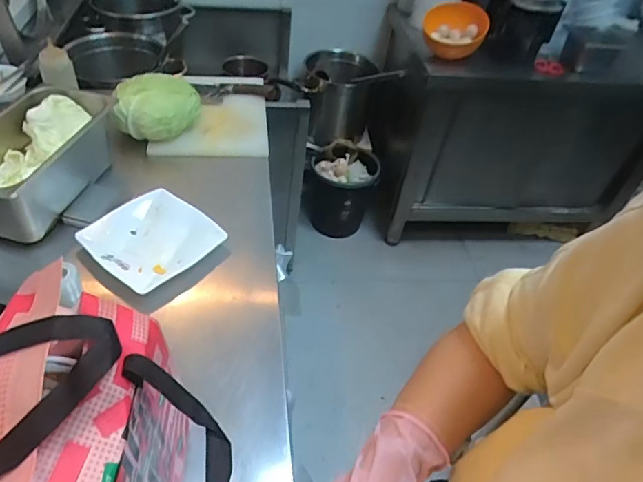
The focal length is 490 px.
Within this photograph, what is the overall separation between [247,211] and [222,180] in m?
0.125

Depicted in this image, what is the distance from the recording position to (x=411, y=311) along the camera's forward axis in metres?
2.021

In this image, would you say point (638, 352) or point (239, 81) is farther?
point (239, 81)

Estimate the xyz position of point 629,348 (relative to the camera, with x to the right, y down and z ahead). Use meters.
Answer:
(0.144, 0.050, 0.238)

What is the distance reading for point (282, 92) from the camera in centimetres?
201.0

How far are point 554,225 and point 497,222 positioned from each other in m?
0.277

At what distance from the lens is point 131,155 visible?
3.562 ft

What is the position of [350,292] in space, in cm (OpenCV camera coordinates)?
(11.2, 20.6, 194.8)

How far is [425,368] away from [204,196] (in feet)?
3.067

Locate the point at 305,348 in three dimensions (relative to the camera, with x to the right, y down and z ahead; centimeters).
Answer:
(-5.7, 37.9, 171.8)

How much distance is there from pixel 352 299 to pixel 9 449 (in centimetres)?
162.2

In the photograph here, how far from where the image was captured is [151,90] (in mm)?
1092

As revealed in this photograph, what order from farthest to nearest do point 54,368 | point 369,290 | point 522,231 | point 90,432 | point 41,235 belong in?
1. point 522,231
2. point 369,290
3. point 41,235
4. point 54,368
5. point 90,432

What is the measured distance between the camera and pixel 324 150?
6.733 feet

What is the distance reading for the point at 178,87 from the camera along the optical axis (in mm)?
1106

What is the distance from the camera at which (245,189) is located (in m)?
1.209

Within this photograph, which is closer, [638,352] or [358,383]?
[638,352]

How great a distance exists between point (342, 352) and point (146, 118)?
112.0cm

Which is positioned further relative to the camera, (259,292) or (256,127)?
(259,292)

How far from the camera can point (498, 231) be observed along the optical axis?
2253 mm

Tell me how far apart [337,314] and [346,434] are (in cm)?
46.8

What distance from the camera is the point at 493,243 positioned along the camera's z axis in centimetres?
226.6

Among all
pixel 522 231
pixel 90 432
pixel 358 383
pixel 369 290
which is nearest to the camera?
pixel 90 432
